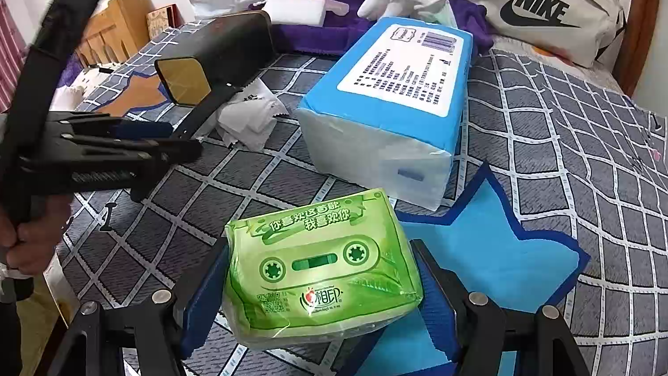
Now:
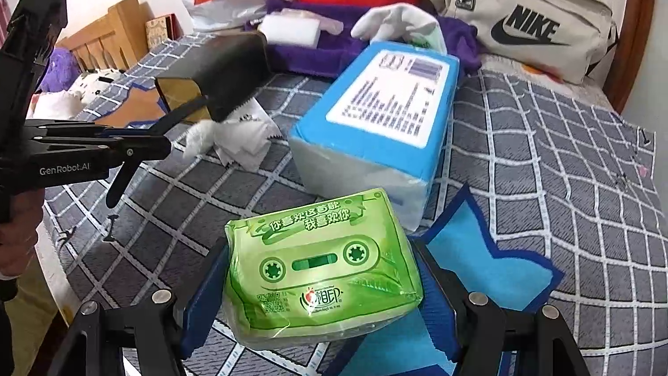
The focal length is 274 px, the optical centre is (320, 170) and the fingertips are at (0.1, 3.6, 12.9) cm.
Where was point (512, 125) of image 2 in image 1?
[528, 103]
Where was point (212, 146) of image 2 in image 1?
[214, 127]
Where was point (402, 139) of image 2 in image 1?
[422, 107]
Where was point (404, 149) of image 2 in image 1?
[424, 118]
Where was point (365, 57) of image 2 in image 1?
[375, 31]
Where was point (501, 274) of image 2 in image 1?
[527, 256]
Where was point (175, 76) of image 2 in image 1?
[176, 57]
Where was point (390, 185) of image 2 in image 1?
[408, 159]
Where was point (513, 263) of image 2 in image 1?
[540, 244]
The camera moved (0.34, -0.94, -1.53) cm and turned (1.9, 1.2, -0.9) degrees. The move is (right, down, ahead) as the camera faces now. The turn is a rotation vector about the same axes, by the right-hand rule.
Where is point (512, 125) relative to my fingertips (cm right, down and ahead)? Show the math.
Same point in image 1: (528, 103)
Lens distortion: too large to triangulate
Estimated depth ~ 22.1 cm
Right of the camera ~ 19.1 cm
Down from the camera ~ -4.5 cm
From the fingertips = (right, down, depth) - fingertips = (19.1, -4.5, 22.1) - (0.1, 3.6, 12.9) = (19.0, -8.1, 9.2) cm
Between the fingers? no
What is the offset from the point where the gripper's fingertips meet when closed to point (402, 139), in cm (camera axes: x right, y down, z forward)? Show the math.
Same point in image 1: (422, 107)
Lens distortion: too large to triangulate
Estimated depth ~ 15.0 cm
Right of the camera ~ 4.7 cm
Down from the camera ~ -1.8 cm
From the fingertips = (right, down, depth) - fingertips = (4.7, -1.8, 15.0) - (0.1, 3.6, 12.9) = (4.6, -5.4, 2.1) cm
Between the fingers? no
